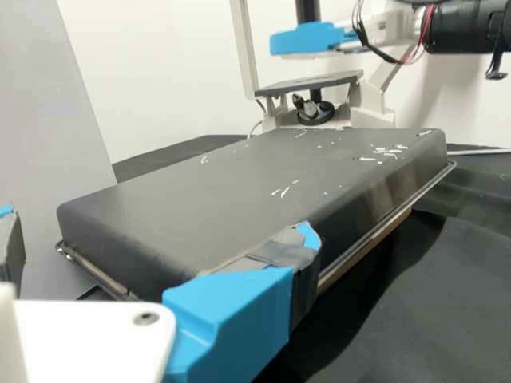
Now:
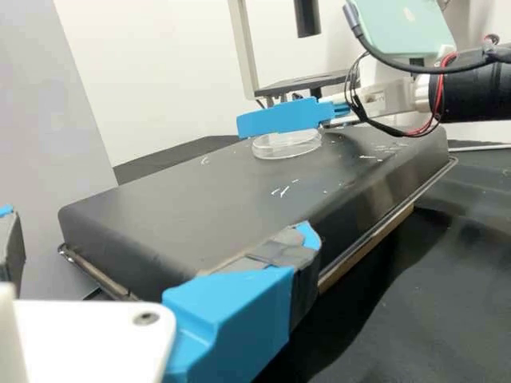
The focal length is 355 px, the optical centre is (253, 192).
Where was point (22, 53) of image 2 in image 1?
[23, 48]
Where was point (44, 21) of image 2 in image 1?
[46, 17]
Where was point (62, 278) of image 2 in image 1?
[60, 276]
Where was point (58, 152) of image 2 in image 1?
[58, 148]
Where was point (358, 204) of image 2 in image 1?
[358, 206]
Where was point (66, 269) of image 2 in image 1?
[65, 267]
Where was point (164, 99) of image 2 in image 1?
[163, 97]
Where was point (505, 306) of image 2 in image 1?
[502, 309]
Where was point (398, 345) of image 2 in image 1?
[395, 346]
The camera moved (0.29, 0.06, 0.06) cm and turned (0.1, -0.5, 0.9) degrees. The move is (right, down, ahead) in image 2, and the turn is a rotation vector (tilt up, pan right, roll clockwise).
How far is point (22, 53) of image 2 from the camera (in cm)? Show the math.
Match in image 1: (23, 48)
Lens distortion: too large to triangulate
Depth by eye ≈ 33.7 cm
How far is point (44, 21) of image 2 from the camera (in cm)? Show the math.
Match in image 1: (46, 17)
Lens distortion: small
Corrected for the turn = (46, 17) rotated by (-0.1, 0.5, -0.9) degrees = (48, 22)
Disparity in x = 48 - 44 = 4 px, too small to triangulate
Depth by eye ≈ 35.0 cm
